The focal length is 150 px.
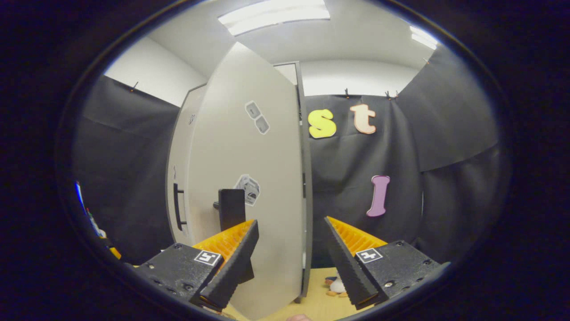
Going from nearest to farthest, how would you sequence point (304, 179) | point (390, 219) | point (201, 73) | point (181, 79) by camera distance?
point (304, 179) → point (390, 219) → point (181, 79) → point (201, 73)

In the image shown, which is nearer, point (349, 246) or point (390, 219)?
point (349, 246)

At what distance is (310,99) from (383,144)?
67.0 centimetres

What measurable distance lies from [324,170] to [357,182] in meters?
0.232

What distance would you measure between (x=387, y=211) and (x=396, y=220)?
126 millimetres

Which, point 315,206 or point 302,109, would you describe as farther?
point 315,206

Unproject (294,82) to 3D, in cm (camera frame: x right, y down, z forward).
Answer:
(3.0, -31.8, 41.5)

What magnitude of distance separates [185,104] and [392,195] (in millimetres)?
1309

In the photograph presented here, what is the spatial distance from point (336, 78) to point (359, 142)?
814mm

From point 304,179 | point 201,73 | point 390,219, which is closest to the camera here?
point 304,179

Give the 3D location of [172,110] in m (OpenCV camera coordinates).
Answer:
(-1.089, -0.585, 0.947)

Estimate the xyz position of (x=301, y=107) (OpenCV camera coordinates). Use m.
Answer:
(0.047, -0.189, 0.390)

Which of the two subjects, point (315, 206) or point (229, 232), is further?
point (315, 206)

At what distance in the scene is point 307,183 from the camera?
356 millimetres

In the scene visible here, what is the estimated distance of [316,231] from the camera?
0.838 metres

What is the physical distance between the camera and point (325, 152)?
893 mm

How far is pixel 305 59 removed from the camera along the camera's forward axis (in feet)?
4.154

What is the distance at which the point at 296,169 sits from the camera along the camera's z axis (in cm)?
34.8

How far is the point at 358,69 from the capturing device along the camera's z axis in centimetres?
106.6

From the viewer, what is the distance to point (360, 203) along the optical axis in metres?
0.791

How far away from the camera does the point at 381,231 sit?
712mm

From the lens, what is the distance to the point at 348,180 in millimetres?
832

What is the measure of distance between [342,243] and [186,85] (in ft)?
8.443
